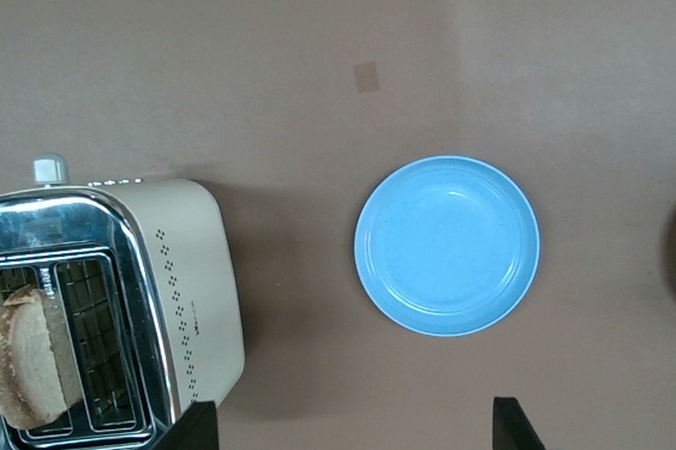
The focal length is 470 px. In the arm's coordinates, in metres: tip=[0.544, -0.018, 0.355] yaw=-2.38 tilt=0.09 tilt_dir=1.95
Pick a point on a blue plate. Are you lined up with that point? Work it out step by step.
Blue plate: pixel (447, 234)
Spot straight below the gripper: (389, 234)
Offset right in the picture ~ 0.063 m
Offset up in the picture ~ -0.002 m
Picture right, in the arm's axes = (cos(yaw), sin(yaw)) = (cos(-2.38), sin(-2.38)) = (-0.724, -0.690)
Picture up, in the arm's axes = (-sin(yaw), cos(yaw)) = (0.690, -0.724)
Move = offset right * picture right + offset up * picture up = 0.063 * (-0.724, -0.690) + (-0.002) * (0.690, -0.724) = (-0.047, -0.042) m
Target = tip + move = (0.544, -0.018) + (-0.047, -0.042) = (0.497, -0.060) m
Distance to move = sqrt((-0.047)**2 + (-0.042)**2) = 0.063 m
Lined up (within 0.02 m)? 0.063 >= 0.02, so no
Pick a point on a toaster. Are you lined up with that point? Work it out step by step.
Toaster: pixel (129, 252)
Spot straight below the gripper: (389, 234)
Offset right in the picture ~ -0.189 m
Offset up in the picture ~ 0.019 m, ignoring height (the point only appears below the landing spot because of the viewpoint)
Picture right, in the arm's axes = (cos(yaw), sin(yaw)) = (cos(-2.38), sin(-2.38)) = (-0.724, -0.690)
Picture up, in the arm's axes = (-sin(yaw), cos(yaw)) = (0.690, -0.724)
Move = offset right * picture right + offset up * picture up = -0.189 * (-0.724, -0.690) + 0.019 * (0.690, -0.724) = (0.150, 0.117) m
Target = tip + move = (0.544, -0.018) + (0.150, 0.117) = (0.694, 0.099) m
Distance to move = sqrt(0.150**2 + 0.117**2) = 0.190 m
Lined up (within 0.02 m)? 0.190 >= 0.02, so no
